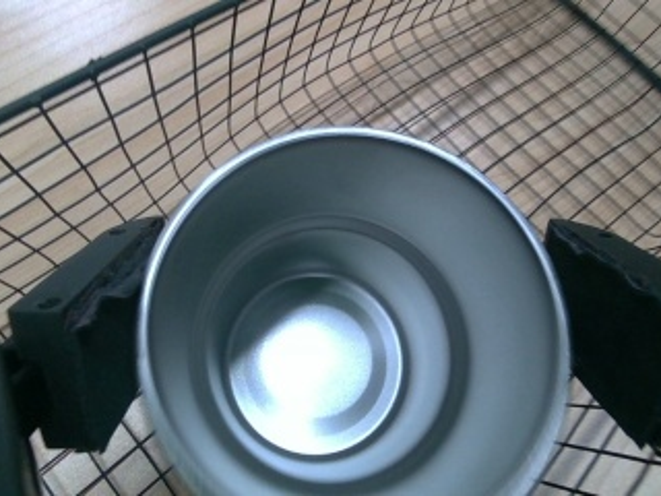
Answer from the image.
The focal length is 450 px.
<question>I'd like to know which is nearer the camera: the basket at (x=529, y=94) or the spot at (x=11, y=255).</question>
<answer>the spot at (x=11, y=255)</answer>
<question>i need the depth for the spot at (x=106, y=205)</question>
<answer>roughly 170 mm</answer>
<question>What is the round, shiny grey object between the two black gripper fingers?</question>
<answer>It is a metal cup, seen from above.</answer>
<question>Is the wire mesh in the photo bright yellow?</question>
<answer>No, the wire mesh is dark, not bright yellow.</answer>
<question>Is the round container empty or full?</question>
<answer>Empty</answer>
